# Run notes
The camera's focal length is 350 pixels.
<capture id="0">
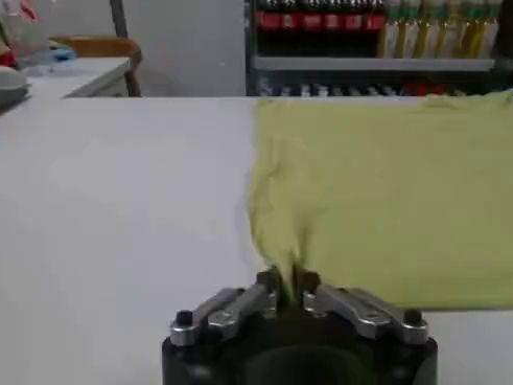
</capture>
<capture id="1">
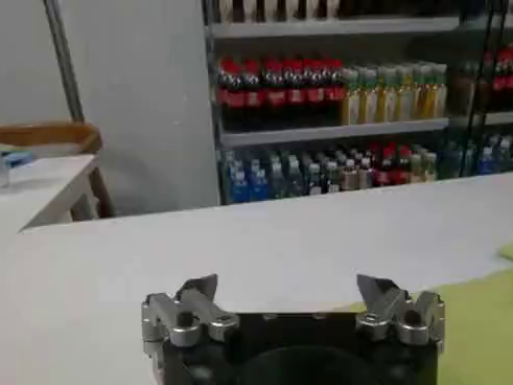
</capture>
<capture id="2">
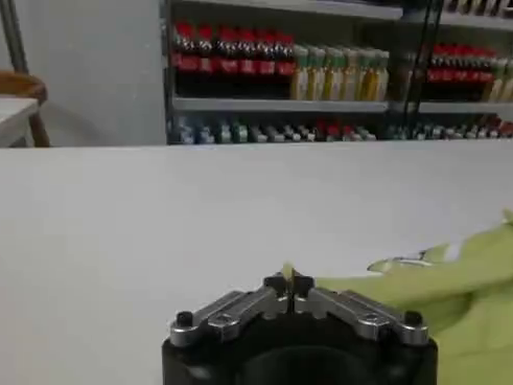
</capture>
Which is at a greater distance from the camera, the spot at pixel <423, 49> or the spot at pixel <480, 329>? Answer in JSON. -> {"answer": "spot at pixel <423, 49>"}
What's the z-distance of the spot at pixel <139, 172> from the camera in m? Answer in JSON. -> {"answer_m": 0.49}
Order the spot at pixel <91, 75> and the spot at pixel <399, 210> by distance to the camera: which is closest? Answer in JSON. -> {"answer": "spot at pixel <399, 210>"}
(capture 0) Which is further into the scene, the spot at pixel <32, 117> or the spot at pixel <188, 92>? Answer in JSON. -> {"answer": "spot at pixel <188, 92>"}
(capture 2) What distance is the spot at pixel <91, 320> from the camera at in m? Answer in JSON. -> {"answer_m": 0.25}
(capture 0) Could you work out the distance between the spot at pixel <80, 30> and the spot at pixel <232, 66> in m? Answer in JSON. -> {"answer_m": 0.70}
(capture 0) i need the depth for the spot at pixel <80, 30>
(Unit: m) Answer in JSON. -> {"answer_m": 1.49}
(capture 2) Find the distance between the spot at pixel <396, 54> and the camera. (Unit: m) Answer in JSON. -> {"answer_m": 1.41}
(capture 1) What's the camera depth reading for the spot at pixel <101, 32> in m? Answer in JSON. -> {"answer_m": 1.56}
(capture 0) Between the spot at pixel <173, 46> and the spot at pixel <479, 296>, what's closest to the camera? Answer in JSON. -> {"answer": "spot at pixel <479, 296>"}
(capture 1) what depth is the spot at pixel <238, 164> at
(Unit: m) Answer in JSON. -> {"answer_m": 1.40}
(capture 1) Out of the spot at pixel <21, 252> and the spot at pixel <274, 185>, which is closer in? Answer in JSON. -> {"answer": "spot at pixel <21, 252>"}
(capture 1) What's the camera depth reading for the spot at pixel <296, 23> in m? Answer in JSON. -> {"answer_m": 1.14}
